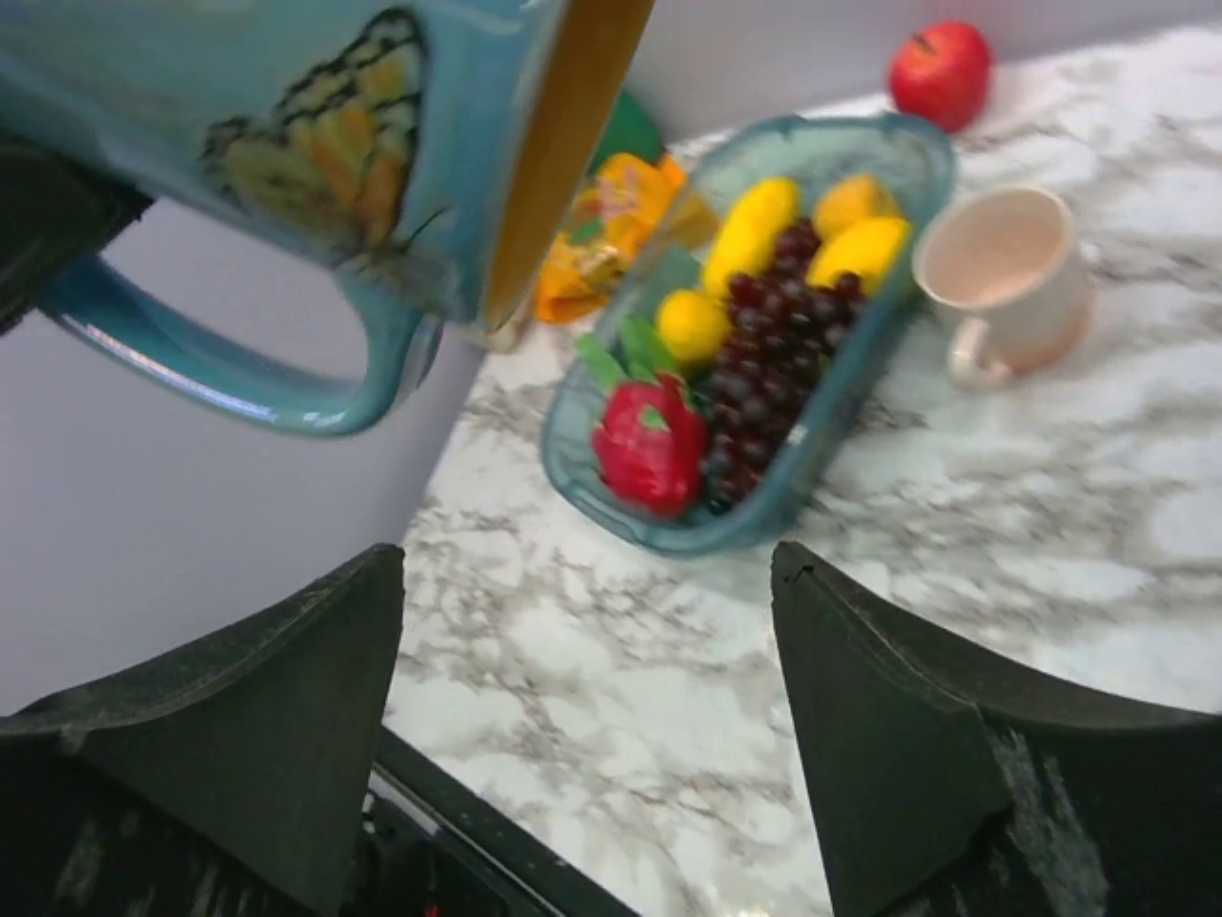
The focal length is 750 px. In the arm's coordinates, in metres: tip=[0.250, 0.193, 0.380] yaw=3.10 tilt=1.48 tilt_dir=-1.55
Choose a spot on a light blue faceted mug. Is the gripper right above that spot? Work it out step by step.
Light blue faceted mug: pixel (405, 144)
Going straight down, the gripper lands at: (1022, 803)
Error right in the picture ≈ 0.043 m (measured in the arm's xy plane; from this camera angle, the point appears left of the landing spot)
Error up in the picture ≈ 0.002 m
Picture right, in the arm's axes = (cos(yaw), sin(yaw)) = (cos(3.10), sin(3.10)) = (-0.999, 0.042)
Picture up, in the arm's axes = (-sin(yaw), cos(yaw)) = (-0.042, -0.999)
Move = error right × picture right + error up × picture up = 0.043 × (-0.999, 0.042) + 0.002 × (-0.042, -0.999) = (-0.043, 0.000) m
Target = tip + move = (0.250, 0.193) + (-0.043, 0.000) = (0.207, 0.193) m
Length of the move = √((-0.043)² + 0.000²) = 0.043 m
Lined up (within 0.02 m)? 0.043 ≥ 0.02, so no
